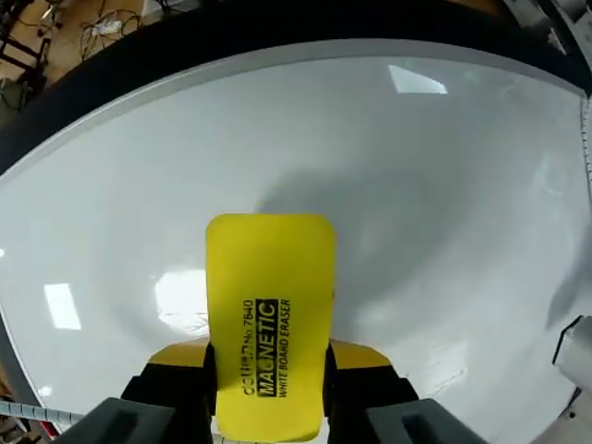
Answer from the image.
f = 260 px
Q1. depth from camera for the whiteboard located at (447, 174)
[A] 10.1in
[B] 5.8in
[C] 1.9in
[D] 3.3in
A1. [B] 5.8in

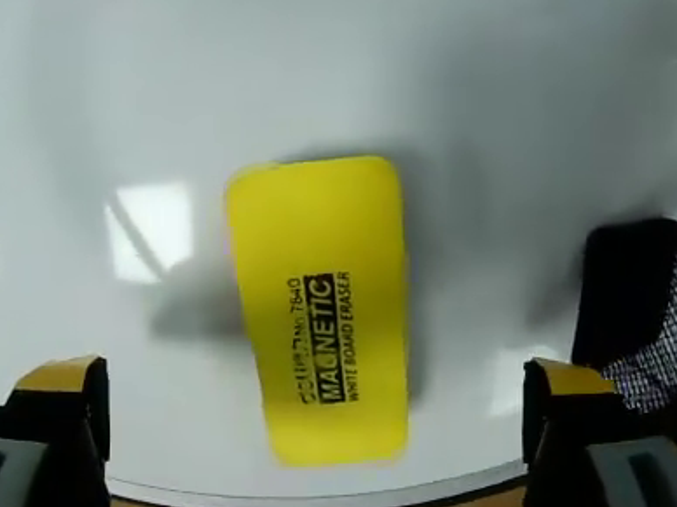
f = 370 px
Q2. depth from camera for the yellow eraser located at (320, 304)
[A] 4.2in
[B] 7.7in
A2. [A] 4.2in

